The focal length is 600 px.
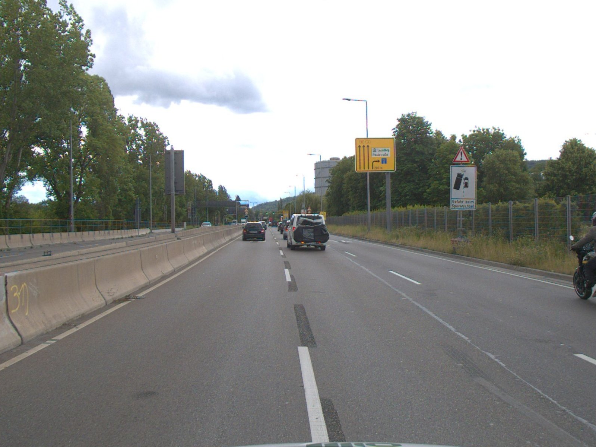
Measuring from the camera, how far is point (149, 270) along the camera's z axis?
15.0 metres

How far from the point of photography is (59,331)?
8448 millimetres

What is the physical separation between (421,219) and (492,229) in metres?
14.2

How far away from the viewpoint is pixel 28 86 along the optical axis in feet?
139

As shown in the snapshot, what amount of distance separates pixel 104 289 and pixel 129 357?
180 inches

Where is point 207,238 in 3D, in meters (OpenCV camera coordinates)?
(-4.45, 0.73, 29.89)

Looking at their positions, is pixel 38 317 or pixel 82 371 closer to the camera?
pixel 82 371

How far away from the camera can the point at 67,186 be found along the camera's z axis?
58.7 meters

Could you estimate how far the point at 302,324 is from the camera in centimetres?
911

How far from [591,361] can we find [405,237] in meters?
31.9

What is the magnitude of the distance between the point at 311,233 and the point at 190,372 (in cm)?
2368

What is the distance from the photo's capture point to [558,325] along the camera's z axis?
8.90 m

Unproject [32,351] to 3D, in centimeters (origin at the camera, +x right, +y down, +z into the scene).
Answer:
(-310, 143, 719)

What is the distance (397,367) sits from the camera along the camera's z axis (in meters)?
6.40

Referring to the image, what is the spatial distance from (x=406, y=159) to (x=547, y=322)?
66.6m

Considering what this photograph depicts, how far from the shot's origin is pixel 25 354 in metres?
6.94

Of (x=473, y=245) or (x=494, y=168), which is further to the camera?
(x=494, y=168)

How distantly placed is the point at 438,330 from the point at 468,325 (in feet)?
2.14

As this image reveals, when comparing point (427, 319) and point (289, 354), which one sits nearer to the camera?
point (289, 354)

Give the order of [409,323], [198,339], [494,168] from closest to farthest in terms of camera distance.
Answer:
1. [198,339]
2. [409,323]
3. [494,168]

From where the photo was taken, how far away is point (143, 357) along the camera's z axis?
22.6 feet

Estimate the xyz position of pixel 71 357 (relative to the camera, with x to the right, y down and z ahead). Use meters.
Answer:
(-2.53, 1.43, 6.85)

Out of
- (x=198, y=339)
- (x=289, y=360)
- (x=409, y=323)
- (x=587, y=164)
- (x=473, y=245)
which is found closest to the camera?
(x=289, y=360)
